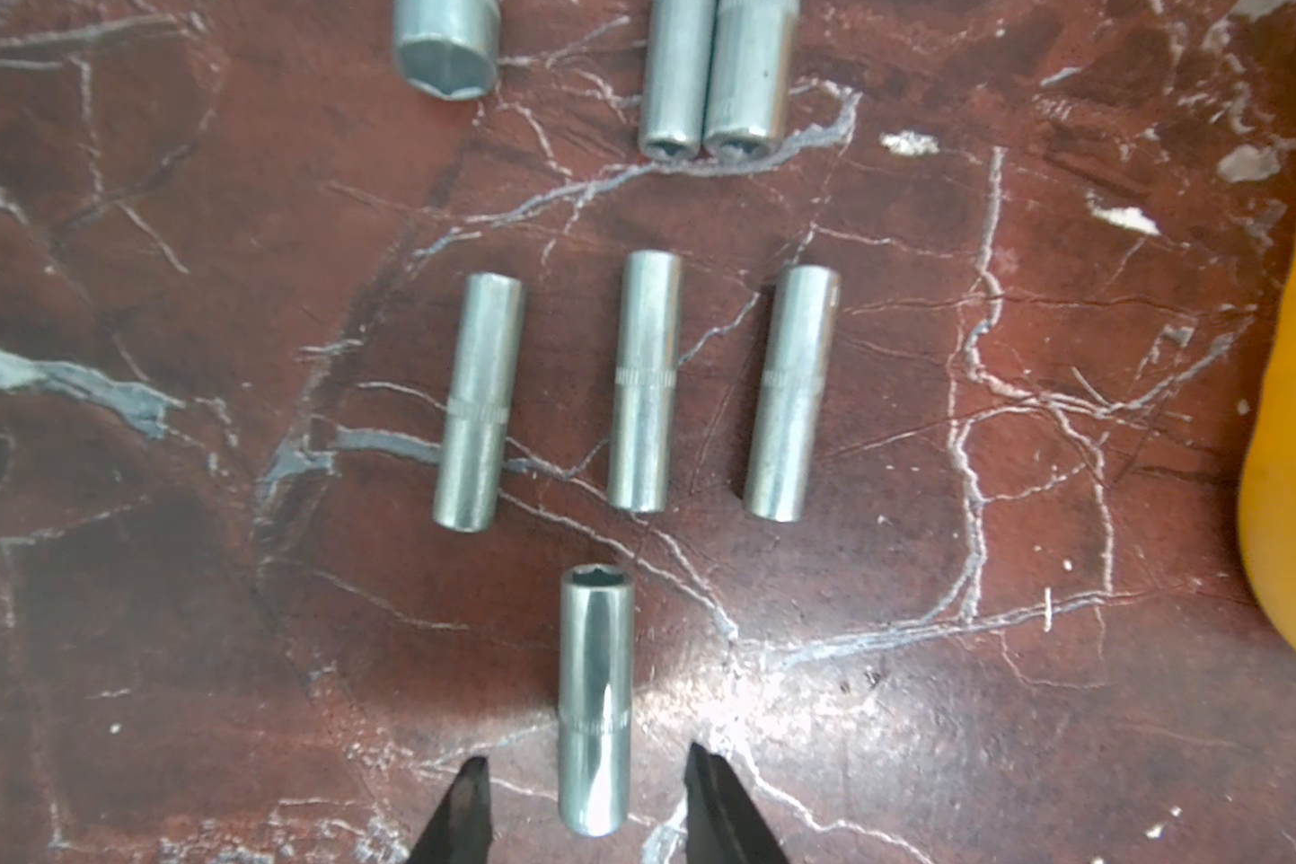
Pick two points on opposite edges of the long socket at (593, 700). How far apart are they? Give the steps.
Real size ≈ 1.4 cm
Edge pixels: (559, 700), (631, 702)
Size in pixels = √((631 - 559)² + (702 - 700)²) = 72 px
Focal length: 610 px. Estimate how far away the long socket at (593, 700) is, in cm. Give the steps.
Distance from the camera = focal length × real size / size in pixels = 610 × 1.4 / 72 = 11.9 cm
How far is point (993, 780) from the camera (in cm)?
13.8
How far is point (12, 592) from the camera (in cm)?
12.2
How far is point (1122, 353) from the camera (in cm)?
12.9
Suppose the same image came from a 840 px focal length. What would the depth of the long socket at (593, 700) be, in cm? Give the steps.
Distance from the camera = focal length × real size / size in pixels = 840 × 1.4 / 72 = 16.3 cm
